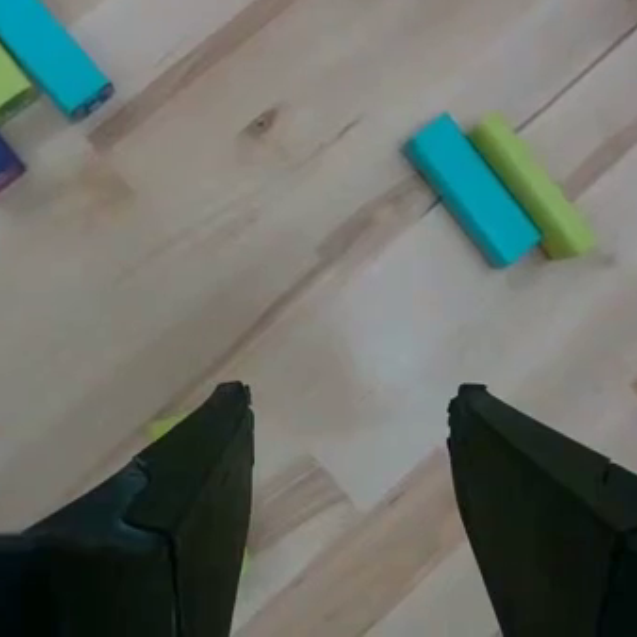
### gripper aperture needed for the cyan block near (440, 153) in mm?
27 mm.

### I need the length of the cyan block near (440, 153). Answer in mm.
76 mm.

